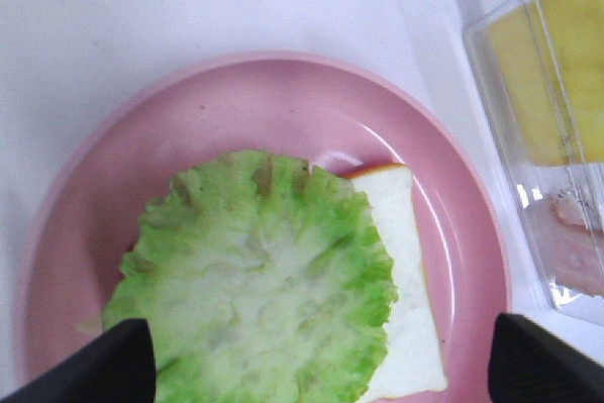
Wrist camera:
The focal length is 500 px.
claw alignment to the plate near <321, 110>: right by 0.1 inches; up by 1.6 inches
